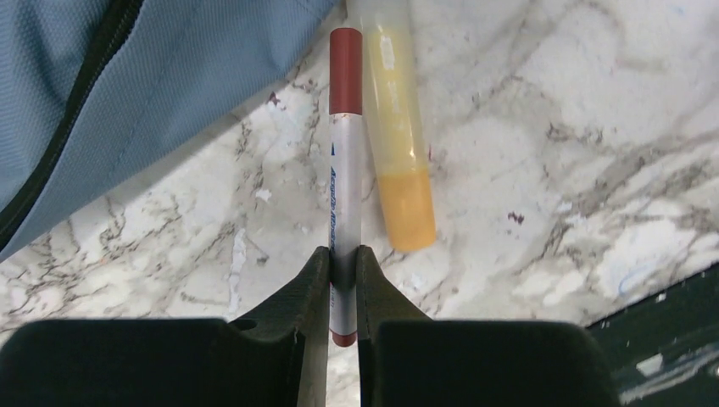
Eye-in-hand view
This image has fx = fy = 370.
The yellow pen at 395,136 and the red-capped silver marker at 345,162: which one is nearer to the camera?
The red-capped silver marker.
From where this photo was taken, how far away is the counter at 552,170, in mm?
186 mm.
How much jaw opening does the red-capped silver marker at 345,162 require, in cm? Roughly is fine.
1 cm.
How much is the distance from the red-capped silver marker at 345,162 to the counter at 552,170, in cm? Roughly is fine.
12 cm.
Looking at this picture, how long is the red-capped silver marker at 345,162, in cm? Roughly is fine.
12 cm.
